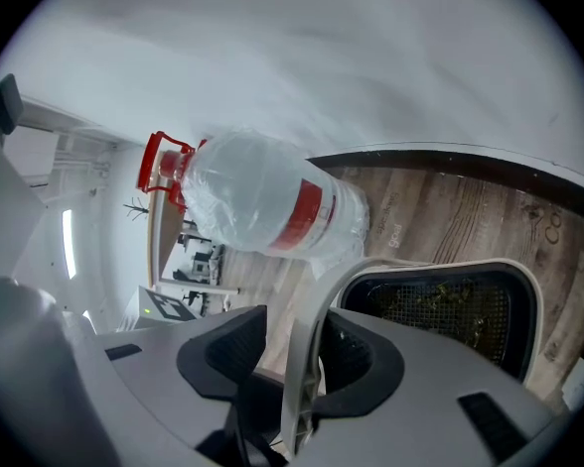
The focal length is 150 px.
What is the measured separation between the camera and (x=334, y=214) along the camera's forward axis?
32.3cm

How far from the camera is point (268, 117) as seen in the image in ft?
1.221

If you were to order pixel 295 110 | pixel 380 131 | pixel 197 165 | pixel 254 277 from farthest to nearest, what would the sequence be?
pixel 254 277 > pixel 295 110 > pixel 380 131 > pixel 197 165

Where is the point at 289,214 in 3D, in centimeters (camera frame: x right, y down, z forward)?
(-0.4, -3.5, 27.7)

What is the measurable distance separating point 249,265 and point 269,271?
1.155ft

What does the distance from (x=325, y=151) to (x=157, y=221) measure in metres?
0.919

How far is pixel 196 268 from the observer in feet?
8.903

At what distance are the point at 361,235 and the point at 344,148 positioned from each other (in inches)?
9.95

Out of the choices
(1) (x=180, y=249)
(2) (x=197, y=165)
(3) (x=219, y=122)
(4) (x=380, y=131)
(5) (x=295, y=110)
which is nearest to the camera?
(2) (x=197, y=165)

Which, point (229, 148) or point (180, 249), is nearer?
point (229, 148)

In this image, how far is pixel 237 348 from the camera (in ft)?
0.239

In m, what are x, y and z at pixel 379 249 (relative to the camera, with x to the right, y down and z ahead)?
(0.220, 0.040, 0.348)

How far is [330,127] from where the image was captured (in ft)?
1.051

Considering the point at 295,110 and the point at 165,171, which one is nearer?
the point at 165,171

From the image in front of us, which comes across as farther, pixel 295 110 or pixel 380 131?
pixel 295 110

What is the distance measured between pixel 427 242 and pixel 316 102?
0.369 meters

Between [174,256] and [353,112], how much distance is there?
3624 millimetres

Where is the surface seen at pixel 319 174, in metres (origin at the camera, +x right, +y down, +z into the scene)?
(0.060, -0.130, 0.313)

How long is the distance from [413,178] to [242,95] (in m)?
0.466

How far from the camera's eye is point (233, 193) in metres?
0.231

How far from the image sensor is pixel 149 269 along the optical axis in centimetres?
75.2

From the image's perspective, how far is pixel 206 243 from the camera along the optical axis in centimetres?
290.3

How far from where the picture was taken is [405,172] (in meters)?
0.310
